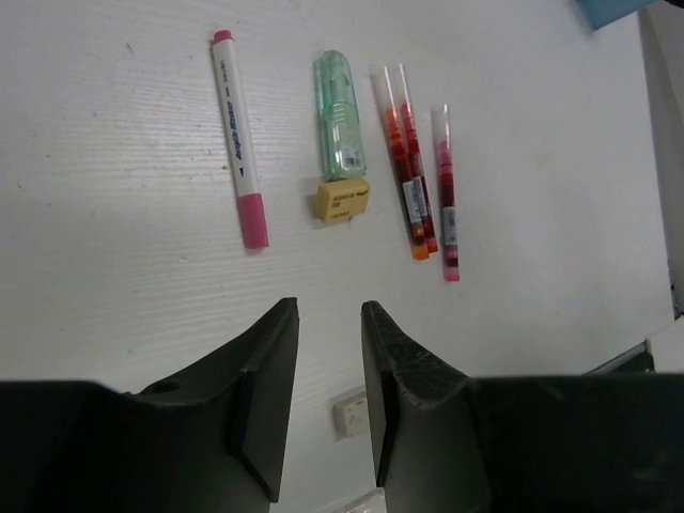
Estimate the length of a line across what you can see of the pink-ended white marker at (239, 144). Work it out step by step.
Physical size ~ 12.2 cm
Opposite edges: (221, 30), (257, 248)
Size in the image = sqrt((257 - 221)**2 + (248 - 30)**2) = 221 px
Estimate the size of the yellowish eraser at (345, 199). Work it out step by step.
Physical size ~ 3.5 cm
Opposite edges: (315, 205), (368, 196)
Size in the image = sqrt((368 - 315)**2 + (205 - 196)**2) = 54 px
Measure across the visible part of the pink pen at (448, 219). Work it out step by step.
Physical size ~ 14.0 cm
Opposite edges: (439, 108), (453, 281)
Size in the image = sqrt((453 - 439)**2 + (281 - 108)**2) = 174 px
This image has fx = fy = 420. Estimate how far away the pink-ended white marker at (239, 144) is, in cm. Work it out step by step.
Distance from the camera = focal length * physical size / size in the image = 420 * 12.2 / 221 = 23.2 cm
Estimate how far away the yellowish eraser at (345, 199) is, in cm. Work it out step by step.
Distance from the camera = focal length * physical size / size in the image = 420 * 3.5 / 54 = 27.2 cm
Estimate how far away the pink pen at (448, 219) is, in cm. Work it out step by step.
Distance from the camera = focal length * physical size / size in the image = 420 * 14.0 / 174 = 33.8 cm
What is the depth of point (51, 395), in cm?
3.3
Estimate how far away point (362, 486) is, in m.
0.272
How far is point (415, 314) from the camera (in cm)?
30.8
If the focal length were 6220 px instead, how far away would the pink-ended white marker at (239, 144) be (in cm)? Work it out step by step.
Distance from the camera = focal length * physical size / size in the image = 6220 * 12.2 / 221 = 343.4 cm
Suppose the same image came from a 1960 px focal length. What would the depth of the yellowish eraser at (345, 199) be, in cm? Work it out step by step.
Distance from the camera = focal length * physical size / size in the image = 1960 * 3.5 / 54 = 127.0 cm
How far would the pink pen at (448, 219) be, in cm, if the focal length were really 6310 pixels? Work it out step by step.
Distance from the camera = focal length * physical size / size in the image = 6310 * 14.0 / 174 = 507.7 cm
